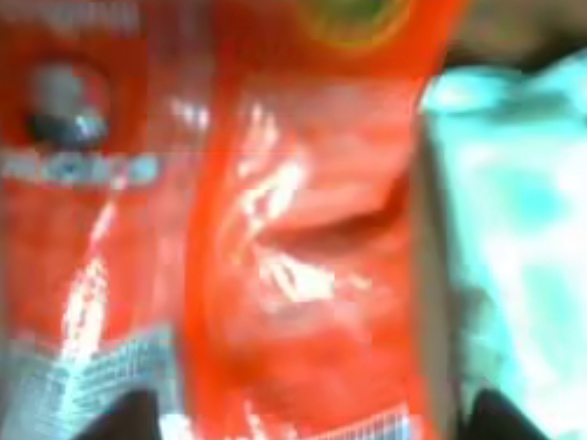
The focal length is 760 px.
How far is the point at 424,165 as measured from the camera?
0.206m

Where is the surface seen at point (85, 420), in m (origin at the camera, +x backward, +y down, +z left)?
(-0.164, 0.042, 0.044)

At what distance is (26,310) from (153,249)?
0.029 metres

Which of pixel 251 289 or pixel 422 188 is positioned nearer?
pixel 251 289

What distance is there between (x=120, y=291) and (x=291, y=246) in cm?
4.0

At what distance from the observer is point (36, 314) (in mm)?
160

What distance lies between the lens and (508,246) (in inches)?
7.70

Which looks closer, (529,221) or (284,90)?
(284,90)

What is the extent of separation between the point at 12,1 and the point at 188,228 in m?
0.057

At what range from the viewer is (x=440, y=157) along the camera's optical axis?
0.192 m

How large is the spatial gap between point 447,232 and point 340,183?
0.172 ft

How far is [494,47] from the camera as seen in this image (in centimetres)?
20.6

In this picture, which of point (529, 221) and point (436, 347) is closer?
point (529, 221)

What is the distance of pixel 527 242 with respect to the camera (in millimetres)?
197

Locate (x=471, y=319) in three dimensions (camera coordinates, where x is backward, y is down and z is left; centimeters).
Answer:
(-20.6, 2.6, -4.8)

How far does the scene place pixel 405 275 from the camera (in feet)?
0.631

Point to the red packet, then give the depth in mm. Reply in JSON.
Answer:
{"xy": [204, 139], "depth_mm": 154}

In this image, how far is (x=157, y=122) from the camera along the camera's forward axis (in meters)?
0.150
